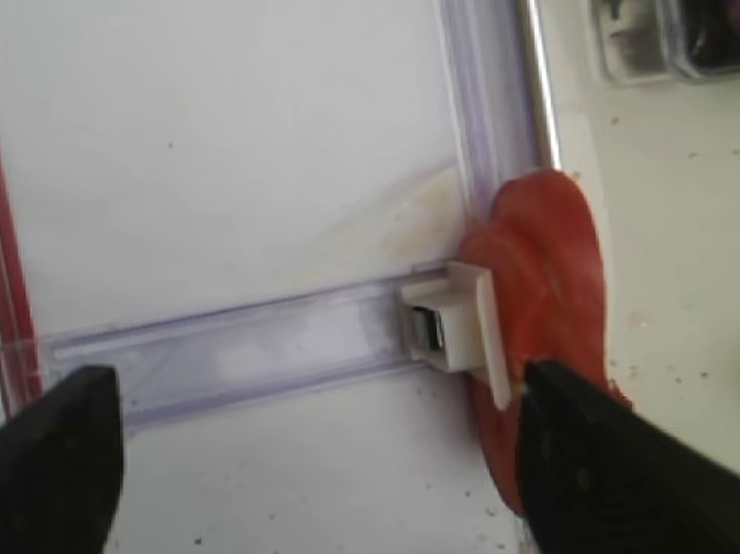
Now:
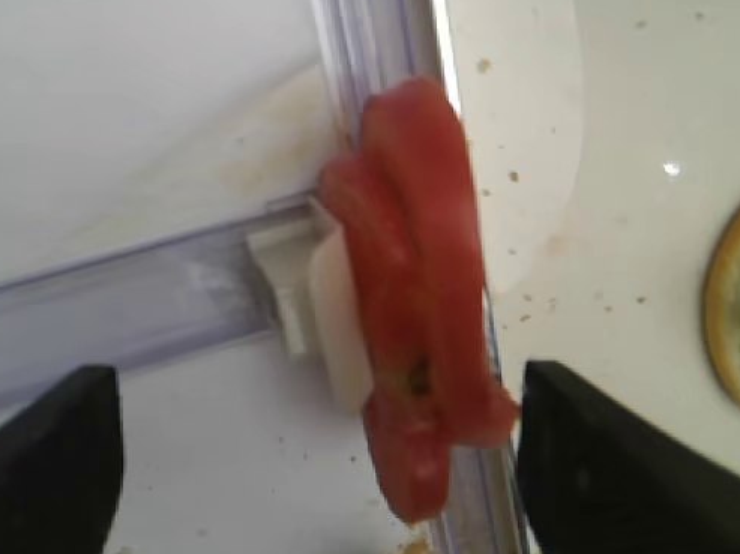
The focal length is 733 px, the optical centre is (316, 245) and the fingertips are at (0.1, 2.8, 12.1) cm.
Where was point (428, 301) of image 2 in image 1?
[562, 322]
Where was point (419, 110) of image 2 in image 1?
[551, 186]
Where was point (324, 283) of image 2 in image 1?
[484, 306]
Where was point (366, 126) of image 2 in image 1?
[499, 205]
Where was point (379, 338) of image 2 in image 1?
[520, 354]
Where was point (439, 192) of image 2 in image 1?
[572, 238]
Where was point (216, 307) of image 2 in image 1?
[368, 344]
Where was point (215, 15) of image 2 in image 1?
[385, 126]
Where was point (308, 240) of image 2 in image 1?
[447, 292]
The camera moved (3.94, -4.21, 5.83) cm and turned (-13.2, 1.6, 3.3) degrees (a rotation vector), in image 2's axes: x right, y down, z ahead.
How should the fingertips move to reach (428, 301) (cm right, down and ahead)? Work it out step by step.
Same point in image 1: (562, 322)
Lens distortion: small
Without the rotation = (562, 322) rotated by (13.2, -1.6, -3.3) degrees = (540, 139)
Shift in y = 139 - 301 = -162 px
Pixels from centre = 139 - 245 = -106 px
Depth = (focal length · move down - pixels from centre · move ahead) / shift = (733 · (-4.21) - (-106) · 5.83) / (-162) = (-3085.93 - (-617.98)) / (-162) = -2467.95 / (-162) = 15.2 cm
Right of the camera = (x - centre x) · depth / focal length = (428 - 316) · 15.2 / 733 = 2.3 cm
Down from the camera = (y - centre y) · depth / focal length = (301 - 245) · 15.2 / 733 = 1.2 cm
From the fingertips = (right, down, depth) - fingertips = (2.3, 1.2, 15.2) - (0.1, 2.8, 12.1) = (2.2, -1.6, 3.1) cm
Between the fingers? no
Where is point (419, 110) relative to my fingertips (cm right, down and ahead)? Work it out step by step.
Same point in image 1: (551, 186)
Lens distortion: small
Without the rotation = (551, 186) rotated by (13.2, -1.6, -3.3) degrees = (530, -3)
Shift in y = -3 - 110 = -113 px
Pixels from centre = -3 - 245 = -248 px
Depth = (focal length · move down - pixels from centre · move ahead) / shift = (733 · (-4.21) - (-248) · 5.83) / (-113) = (-3085.93 - (-1445.84)) / (-113) = -1640.09 / (-113) = 14.5 cm
Right of the camera = (x - centre x) · depth / focal length = (419 - 316) · 14.5 / 733 = 2.0 cm
Down from the camera = (y - centre y) · depth / focal length = (110 - 245) · 14.5 / 733 = -2.7 cm
From the fingertips = (right, down, depth) - fingertips = (2.0, -2.7, 14.5) - (0.1, 2.8, 12.1) = (1.9, -5.5, 2.4) cm
Between the fingers? no
